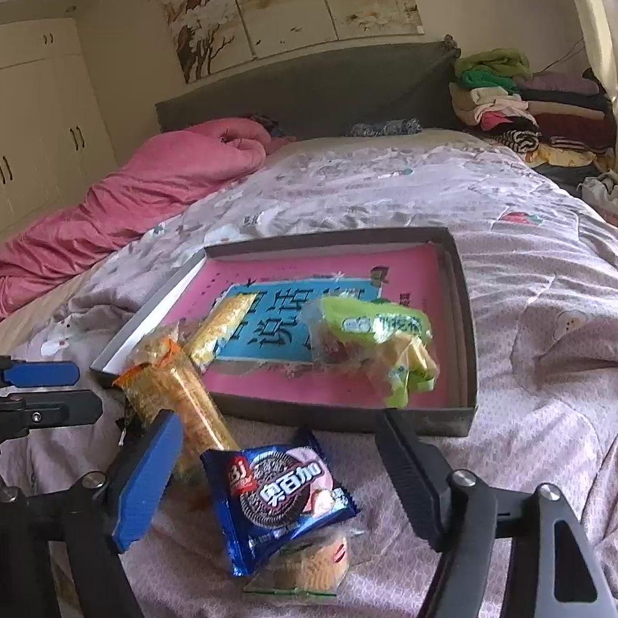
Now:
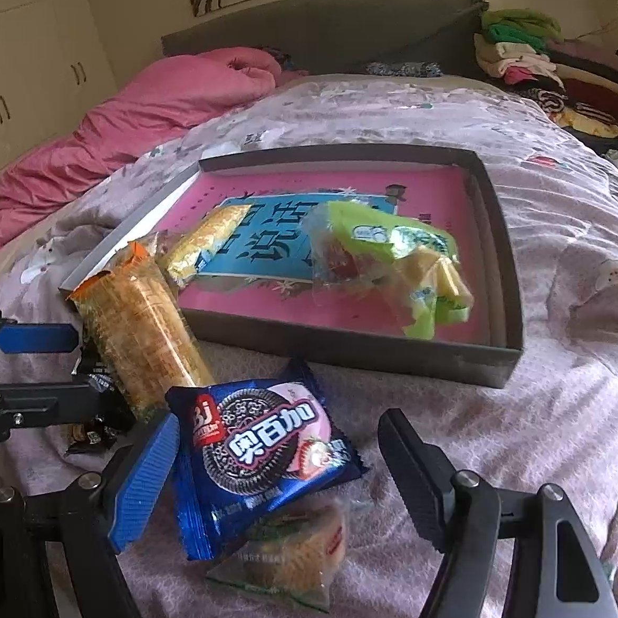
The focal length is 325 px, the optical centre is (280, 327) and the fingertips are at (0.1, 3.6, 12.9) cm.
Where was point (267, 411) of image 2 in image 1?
[286, 469]
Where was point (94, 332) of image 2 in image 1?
[141, 412]
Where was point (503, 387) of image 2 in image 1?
[466, 435]
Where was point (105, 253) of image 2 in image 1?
[128, 336]
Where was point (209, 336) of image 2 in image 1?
[231, 412]
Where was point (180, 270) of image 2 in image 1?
[201, 357]
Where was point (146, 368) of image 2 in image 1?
[186, 440]
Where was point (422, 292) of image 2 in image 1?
[398, 370]
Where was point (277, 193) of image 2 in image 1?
[276, 280]
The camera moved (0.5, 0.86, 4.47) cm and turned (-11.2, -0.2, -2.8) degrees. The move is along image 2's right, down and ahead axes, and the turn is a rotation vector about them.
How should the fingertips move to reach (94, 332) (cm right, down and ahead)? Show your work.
Match in image 1: (141, 412)
Lens distortion: too large to triangulate
Estimated depth ~ 13.6 cm
Right of the camera ~ -8.8 cm
Down from the camera ~ 0.2 cm
Offset = (right, down, depth) - fingertips = (-8.8, 0.2, 13.6) - (0.1, 3.6, 12.9) = (-8.9, -3.4, 0.7) cm
Between the fingers? no
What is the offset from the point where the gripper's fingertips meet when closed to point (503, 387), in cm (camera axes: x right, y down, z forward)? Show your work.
Match in image 1: (466, 435)
Lens distortion: too large to triangulate
Estimated depth ~ 11.0 cm
Right of the camera ~ 9.2 cm
Down from the camera ~ 2.5 cm
Offset = (right, down, depth) - fingertips = (9.2, 2.5, 11.0) - (0.1, 3.6, 12.9) = (9.1, -1.1, -1.9) cm
Between the fingers? no
